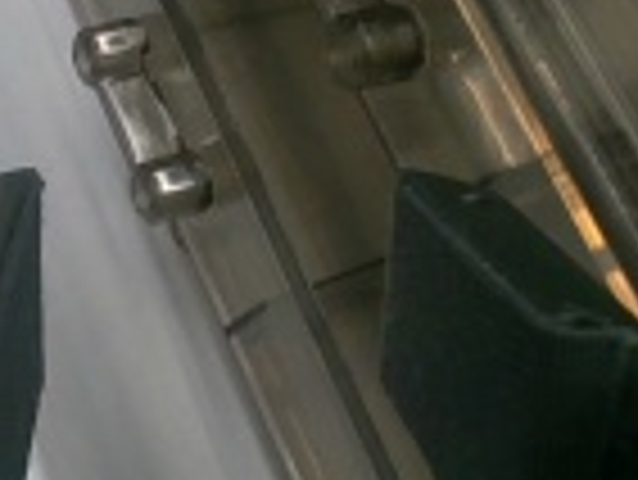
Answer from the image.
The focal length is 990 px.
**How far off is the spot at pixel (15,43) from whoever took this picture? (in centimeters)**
21.0 centimeters

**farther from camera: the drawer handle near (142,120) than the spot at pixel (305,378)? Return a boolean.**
false

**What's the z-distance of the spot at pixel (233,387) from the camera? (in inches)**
8.1 inches

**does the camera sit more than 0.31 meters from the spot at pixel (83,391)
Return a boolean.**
false

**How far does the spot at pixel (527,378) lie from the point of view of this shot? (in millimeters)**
77 millimeters

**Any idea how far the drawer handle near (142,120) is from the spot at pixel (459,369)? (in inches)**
3.3 inches

